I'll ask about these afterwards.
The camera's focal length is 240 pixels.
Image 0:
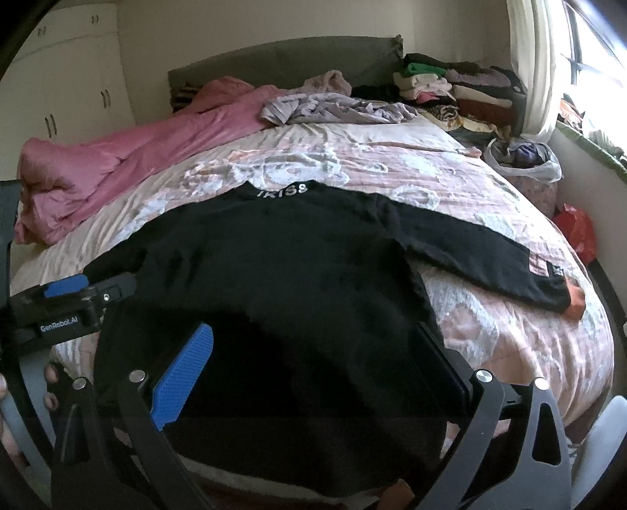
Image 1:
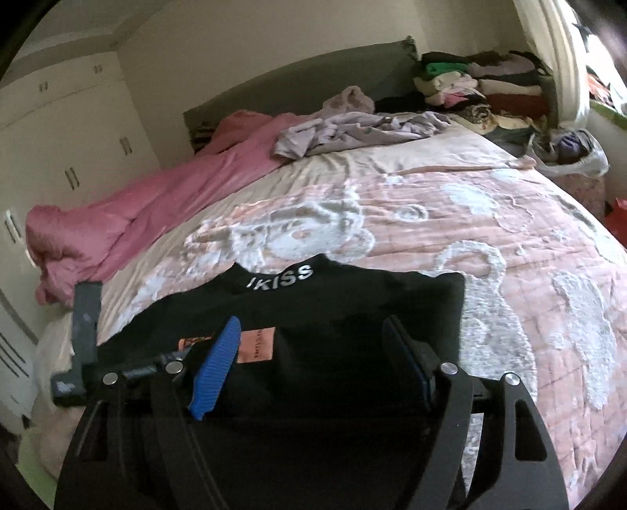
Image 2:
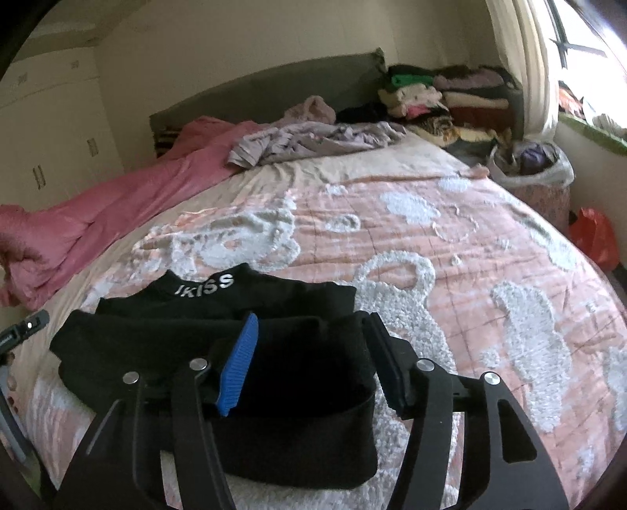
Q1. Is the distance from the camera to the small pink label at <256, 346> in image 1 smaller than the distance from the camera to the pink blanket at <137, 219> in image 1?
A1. yes

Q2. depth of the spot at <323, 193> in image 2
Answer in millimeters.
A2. 518 mm

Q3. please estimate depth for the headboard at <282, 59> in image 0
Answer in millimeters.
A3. 1456 mm

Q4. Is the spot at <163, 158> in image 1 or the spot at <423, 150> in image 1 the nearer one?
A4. the spot at <423, 150> in image 1

